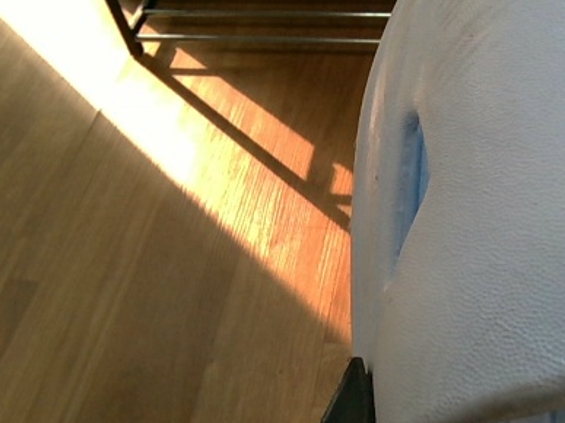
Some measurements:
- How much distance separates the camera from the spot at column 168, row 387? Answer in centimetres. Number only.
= 56.1
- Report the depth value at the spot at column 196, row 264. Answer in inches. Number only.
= 24.9
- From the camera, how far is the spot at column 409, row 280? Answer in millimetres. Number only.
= 74
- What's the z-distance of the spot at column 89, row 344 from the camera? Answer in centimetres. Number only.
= 60.4
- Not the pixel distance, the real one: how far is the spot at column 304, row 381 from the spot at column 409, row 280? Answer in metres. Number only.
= 0.487
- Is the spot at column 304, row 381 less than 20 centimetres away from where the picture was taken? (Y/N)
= N
